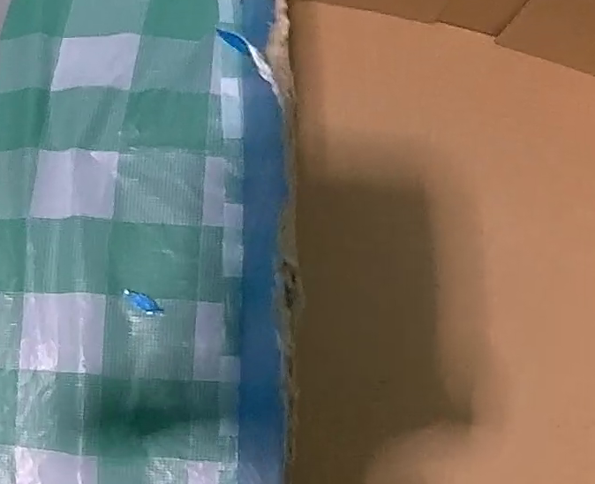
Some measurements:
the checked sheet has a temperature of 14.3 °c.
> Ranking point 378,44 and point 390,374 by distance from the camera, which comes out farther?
point 378,44
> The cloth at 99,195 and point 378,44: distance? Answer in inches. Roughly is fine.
6
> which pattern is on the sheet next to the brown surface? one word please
checked
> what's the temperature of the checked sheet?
the checked sheet is at 14.3 °c.
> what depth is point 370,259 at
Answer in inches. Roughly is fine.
9
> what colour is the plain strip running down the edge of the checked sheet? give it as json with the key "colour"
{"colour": "blue"}
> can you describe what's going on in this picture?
a shiny checked sheet fills the left side, with a border strip and a frayed edge running down the middle of the view. on the right is a plain brown surface that looks like cardboard, with a dark shadow cast across it. a couple of small shiny scraps or flecks show up on the sheet and near its edge.
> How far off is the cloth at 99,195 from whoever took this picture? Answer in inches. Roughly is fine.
8
